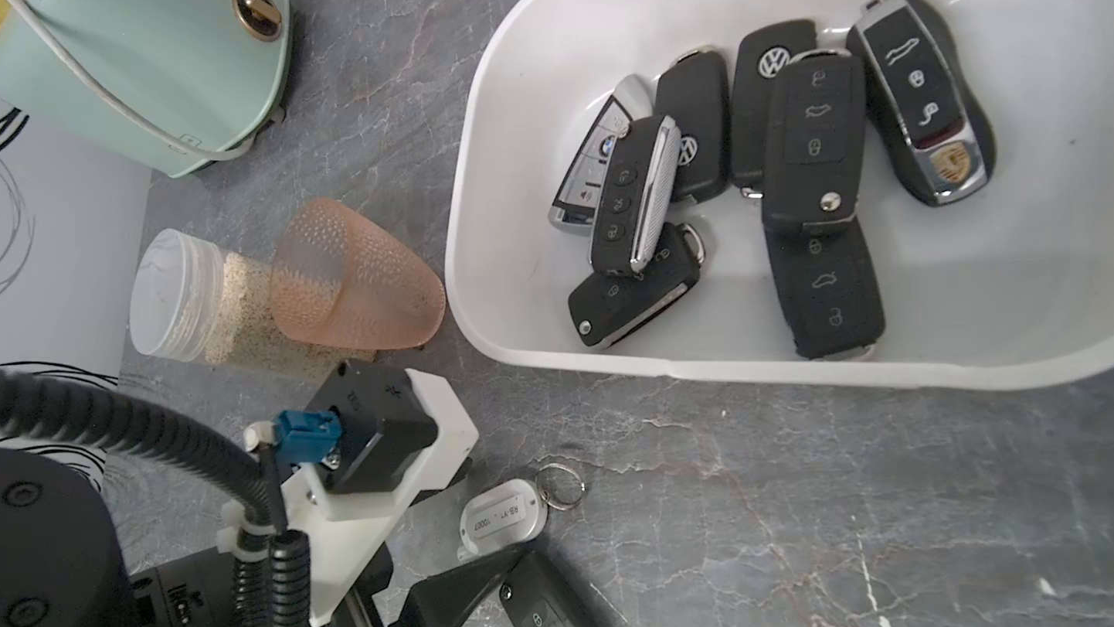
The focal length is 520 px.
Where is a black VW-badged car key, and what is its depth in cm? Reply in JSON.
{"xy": [691, 98], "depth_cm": 23.6}
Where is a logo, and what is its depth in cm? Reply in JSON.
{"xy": [773, 59], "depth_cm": 21.8}
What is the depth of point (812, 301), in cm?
19.8
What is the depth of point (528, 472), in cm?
28.2
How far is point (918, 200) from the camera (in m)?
0.193
